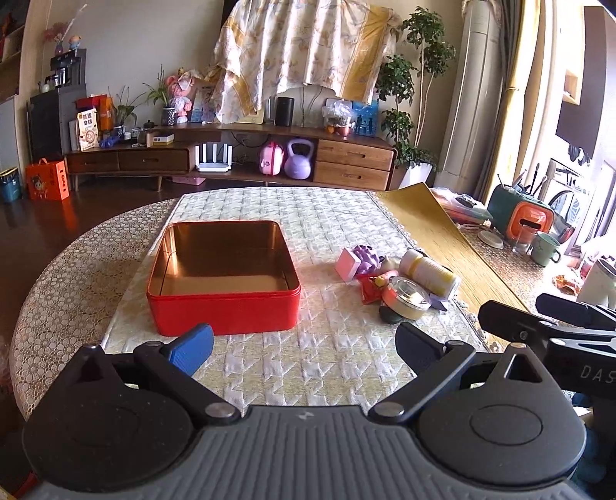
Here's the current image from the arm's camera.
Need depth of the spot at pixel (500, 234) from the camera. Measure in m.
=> Roughly 0.736 metres.
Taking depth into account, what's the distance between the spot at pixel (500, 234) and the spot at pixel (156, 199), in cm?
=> Roughly 194.2 centimetres.
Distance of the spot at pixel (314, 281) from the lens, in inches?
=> Roughly 17.8 inches.
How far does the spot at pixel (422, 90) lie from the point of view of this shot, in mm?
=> Roughly 1624 millimetres.
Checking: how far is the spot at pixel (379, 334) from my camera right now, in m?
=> Roughly 0.367 metres.
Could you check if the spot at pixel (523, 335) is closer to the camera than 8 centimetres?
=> No.
